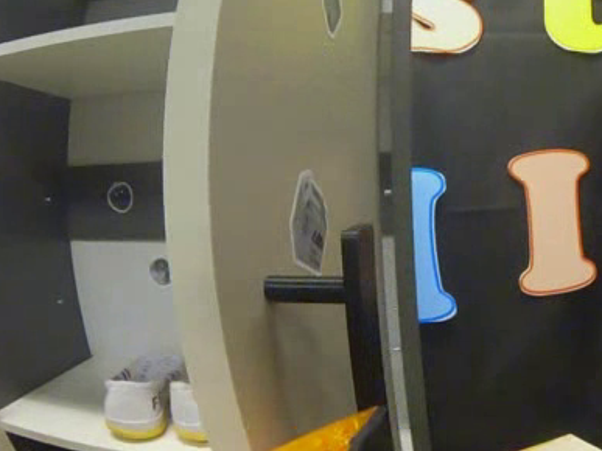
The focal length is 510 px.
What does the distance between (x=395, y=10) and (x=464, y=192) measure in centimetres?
53.8

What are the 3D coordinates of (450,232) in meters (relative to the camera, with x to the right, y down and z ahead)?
(0.250, 0.014, 0.808)

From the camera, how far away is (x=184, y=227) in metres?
0.18

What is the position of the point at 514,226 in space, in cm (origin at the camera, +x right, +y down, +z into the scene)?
(37.0, 0.3, 81.1)

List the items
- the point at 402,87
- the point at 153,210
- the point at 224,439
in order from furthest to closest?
1. the point at 153,210
2. the point at 402,87
3. the point at 224,439

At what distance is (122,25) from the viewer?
16.40 inches

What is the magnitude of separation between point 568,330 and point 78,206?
87.1cm

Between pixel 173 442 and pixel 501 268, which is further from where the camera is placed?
pixel 501 268

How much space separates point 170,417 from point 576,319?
0.73 metres

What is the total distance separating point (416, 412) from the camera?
1.175 feet

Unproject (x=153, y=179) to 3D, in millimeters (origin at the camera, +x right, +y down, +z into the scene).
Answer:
(-212, -67, 675)

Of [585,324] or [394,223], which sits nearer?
[394,223]

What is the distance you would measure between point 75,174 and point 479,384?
772mm

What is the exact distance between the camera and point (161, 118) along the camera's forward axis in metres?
0.67

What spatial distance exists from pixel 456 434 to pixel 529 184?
21.33 inches

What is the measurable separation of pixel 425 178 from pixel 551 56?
0.40m

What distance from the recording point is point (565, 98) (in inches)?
32.27

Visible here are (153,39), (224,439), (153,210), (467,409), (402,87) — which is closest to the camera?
(224,439)

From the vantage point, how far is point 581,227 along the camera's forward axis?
81.0cm

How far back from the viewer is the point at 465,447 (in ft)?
2.63

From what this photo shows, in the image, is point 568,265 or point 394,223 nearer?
point 394,223

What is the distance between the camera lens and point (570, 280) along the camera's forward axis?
0.81 m

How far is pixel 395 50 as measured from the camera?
0.34 metres
